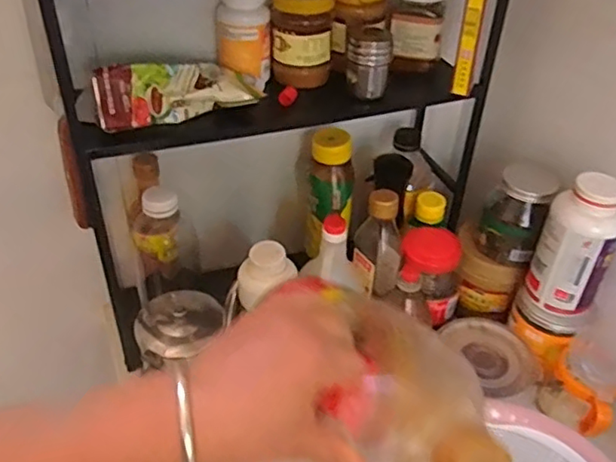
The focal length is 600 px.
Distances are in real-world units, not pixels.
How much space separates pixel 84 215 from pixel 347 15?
1.260 feet

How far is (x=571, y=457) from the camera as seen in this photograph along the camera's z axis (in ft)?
2.074

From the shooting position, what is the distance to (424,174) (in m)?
0.880

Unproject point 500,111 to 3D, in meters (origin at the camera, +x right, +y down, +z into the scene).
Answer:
(0.275, -0.171, 0.853)

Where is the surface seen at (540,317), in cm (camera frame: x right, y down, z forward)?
(29.6, 11.0, 76.2)

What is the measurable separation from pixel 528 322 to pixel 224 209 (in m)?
0.465

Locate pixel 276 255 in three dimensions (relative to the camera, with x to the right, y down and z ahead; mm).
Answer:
(-37, 29, 703)

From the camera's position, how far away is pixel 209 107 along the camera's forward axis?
0.658m

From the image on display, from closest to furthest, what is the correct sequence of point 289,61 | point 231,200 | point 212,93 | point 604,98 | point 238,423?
point 238,423 < point 212,93 < point 289,61 < point 604,98 < point 231,200

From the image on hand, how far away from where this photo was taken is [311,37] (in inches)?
27.06

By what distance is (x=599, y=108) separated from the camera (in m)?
0.805

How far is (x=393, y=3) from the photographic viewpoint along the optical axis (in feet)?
2.388

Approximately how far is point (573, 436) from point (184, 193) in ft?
1.969

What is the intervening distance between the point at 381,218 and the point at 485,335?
0.702 ft

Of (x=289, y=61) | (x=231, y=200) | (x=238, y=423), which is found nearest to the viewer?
(x=238, y=423)

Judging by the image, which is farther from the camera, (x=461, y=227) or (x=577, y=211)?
(x=461, y=227)

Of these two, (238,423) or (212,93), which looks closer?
(238,423)

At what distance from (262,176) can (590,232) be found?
45.2 cm

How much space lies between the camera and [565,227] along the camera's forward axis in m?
0.687

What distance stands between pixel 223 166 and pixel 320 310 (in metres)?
0.541

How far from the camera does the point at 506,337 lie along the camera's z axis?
78.6cm

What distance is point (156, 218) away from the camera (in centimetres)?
68.9

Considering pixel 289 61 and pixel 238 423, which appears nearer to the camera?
pixel 238 423
